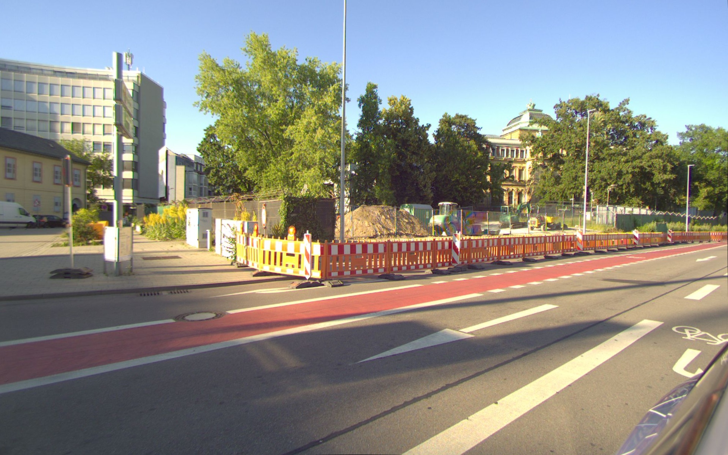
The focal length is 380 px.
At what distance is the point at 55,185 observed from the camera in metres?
52.1

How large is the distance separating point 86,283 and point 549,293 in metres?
10.6

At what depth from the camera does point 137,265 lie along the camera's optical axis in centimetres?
1174

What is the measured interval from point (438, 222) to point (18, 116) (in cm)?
7849

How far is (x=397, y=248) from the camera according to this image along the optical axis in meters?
11.4

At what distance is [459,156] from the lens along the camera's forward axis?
51768 millimetres

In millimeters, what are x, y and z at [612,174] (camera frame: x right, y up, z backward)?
(39267, 7193, -58447)

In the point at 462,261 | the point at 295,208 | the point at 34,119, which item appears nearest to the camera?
the point at 462,261

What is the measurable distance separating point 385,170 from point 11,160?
44.9 meters

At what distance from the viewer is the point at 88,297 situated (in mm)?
7723

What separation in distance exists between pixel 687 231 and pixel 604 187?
22201 millimetres

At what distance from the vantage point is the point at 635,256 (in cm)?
1777

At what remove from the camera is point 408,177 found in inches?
2195

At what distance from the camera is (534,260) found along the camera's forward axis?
15993 millimetres

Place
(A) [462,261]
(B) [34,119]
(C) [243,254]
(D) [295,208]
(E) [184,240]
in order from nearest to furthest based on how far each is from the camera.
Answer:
(C) [243,254], (A) [462,261], (D) [295,208], (E) [184,240], (B) [34,119]

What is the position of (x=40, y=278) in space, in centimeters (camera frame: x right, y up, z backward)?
(-780, -131, -919)

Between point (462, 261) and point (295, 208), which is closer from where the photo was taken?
point (462, 261)

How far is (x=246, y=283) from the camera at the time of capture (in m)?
9.86

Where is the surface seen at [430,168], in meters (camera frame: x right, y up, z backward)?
(9.91, 7.22, -52.18)

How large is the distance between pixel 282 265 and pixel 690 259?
17.7 metres

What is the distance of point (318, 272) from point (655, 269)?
11544mm

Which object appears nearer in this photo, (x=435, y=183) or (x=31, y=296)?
(x=31, y=296)

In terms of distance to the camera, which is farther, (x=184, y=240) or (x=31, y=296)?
(x=184, y=240)
